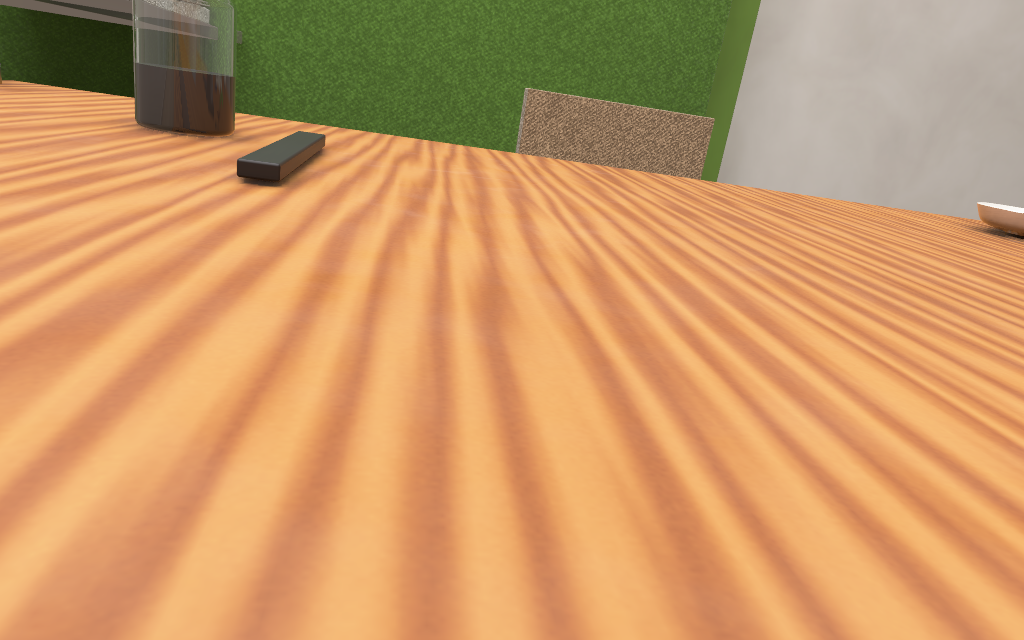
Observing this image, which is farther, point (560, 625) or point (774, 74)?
point (774, 74)

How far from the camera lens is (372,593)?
0.11 metres

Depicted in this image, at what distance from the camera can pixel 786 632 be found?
0.12 metres

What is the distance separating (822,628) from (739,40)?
2.32m

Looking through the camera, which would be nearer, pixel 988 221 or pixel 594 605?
pixel 594 605

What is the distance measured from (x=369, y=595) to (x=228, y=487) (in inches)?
1.58

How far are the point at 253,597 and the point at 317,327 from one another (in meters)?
0.12

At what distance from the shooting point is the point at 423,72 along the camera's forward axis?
1910 mm

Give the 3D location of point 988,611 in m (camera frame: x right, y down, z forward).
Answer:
(0.091, 0.056, 0.129)

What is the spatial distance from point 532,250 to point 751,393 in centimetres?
18.0

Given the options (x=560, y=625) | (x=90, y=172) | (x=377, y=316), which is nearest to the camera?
(x=560, y=625)

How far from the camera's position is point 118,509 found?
119mm

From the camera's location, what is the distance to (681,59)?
2.00 meters

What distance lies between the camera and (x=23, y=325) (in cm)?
18.4

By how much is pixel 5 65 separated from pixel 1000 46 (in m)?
3.39

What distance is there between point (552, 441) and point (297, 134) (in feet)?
1.78

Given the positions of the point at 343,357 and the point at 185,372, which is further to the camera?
the point at 343,357

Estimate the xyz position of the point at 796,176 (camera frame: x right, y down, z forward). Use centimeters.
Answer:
(114.4, -57.7, 271.0)

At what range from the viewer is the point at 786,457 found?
17.9 cm

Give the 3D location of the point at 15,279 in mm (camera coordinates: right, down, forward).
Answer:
(-159, -13, 216)

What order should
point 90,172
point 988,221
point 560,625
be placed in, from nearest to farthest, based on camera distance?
point 560,625 < point 90,172 < point 988,221

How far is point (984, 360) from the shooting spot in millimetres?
300

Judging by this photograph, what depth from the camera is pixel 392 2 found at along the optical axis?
1840 millimetres
